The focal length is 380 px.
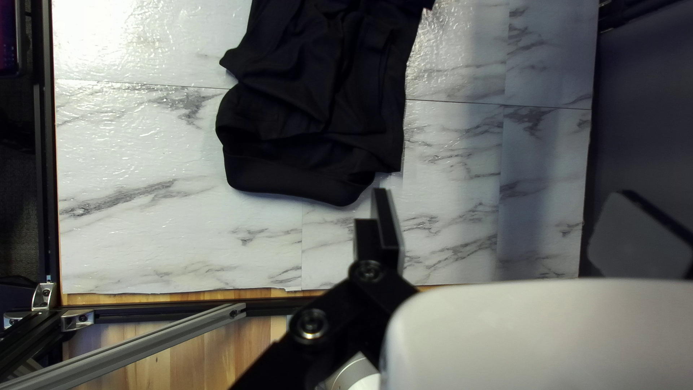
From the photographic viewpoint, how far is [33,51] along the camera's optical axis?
0.455 m

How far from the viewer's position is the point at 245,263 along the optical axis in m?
0.524

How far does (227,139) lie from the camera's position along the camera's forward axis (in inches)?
18.60

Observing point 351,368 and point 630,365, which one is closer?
point 630,365

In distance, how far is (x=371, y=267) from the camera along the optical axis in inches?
4.12

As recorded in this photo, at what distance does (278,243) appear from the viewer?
532 mm

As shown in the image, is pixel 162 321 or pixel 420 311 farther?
pixel 162 321

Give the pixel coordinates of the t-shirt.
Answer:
(310,108)

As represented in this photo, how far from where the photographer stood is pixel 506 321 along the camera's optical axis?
0.227ft

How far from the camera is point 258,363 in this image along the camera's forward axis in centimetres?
8.7

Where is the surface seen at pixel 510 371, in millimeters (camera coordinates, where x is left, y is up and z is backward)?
(-28, -28, -61)

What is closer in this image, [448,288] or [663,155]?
[448,288]

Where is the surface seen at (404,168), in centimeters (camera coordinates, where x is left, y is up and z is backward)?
(-9.8, 4.1, -56.1)

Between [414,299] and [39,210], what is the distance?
55.7cm

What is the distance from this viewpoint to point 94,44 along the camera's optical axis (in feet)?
1.530

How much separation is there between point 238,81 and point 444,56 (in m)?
0.298

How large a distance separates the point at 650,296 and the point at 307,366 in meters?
0.072

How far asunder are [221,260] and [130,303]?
0.126m
